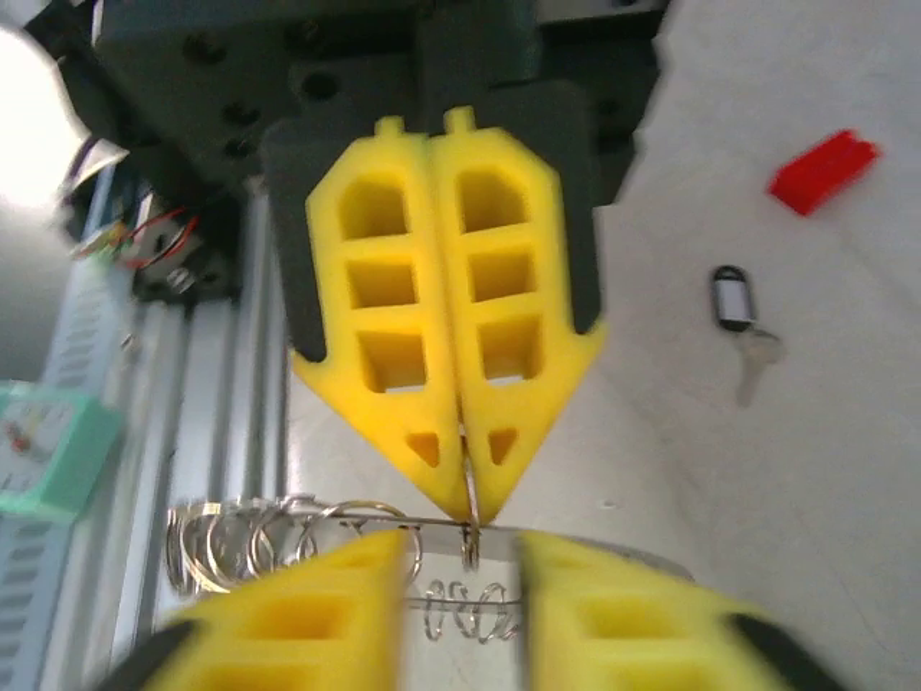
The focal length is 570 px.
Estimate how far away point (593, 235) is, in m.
0.089
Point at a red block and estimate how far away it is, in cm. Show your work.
Location: (839, 161)
Edge pixels: (782, 201), (863, 141)
Apparent size = sqrt((863 - 782)^2 + (201 - 141)^2) = 101 px
True size: about 6.4 cm
Depth = focal length * true size / apparent size = 570 * 6.4 / 101 = 36.1 cm
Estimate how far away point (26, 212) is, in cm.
41.3
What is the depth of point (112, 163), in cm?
43.2
